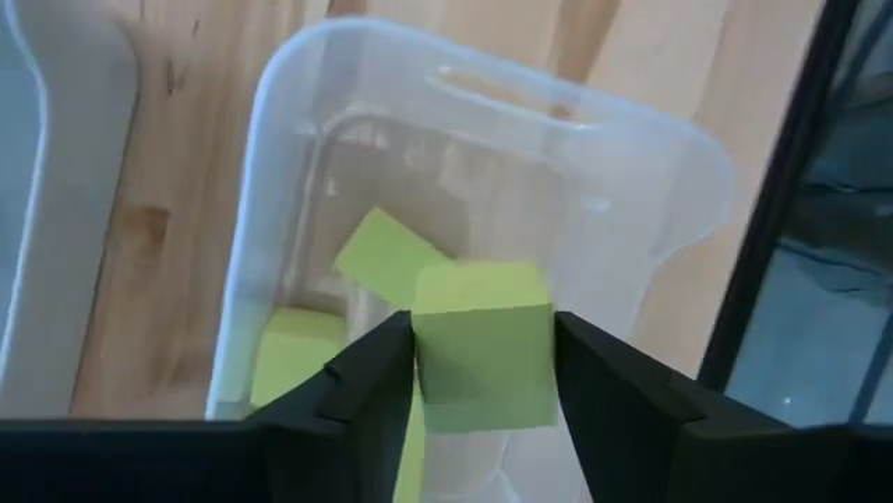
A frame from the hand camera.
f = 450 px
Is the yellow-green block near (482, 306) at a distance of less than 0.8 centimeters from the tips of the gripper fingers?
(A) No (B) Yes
(A)
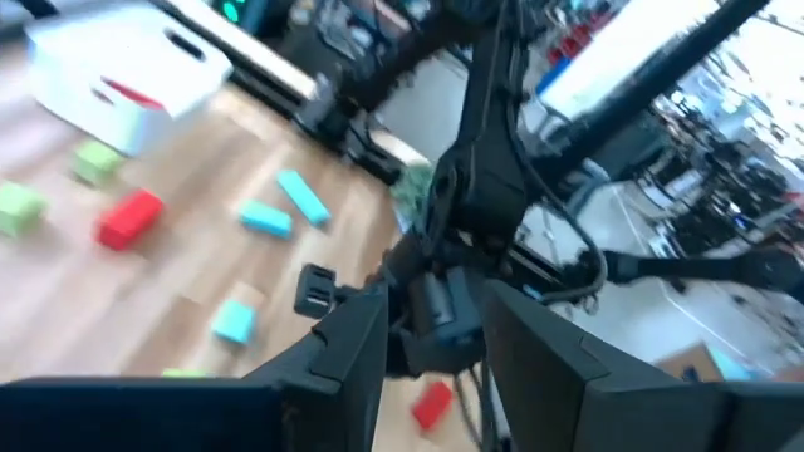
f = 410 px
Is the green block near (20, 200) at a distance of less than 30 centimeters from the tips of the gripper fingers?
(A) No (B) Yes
(A)
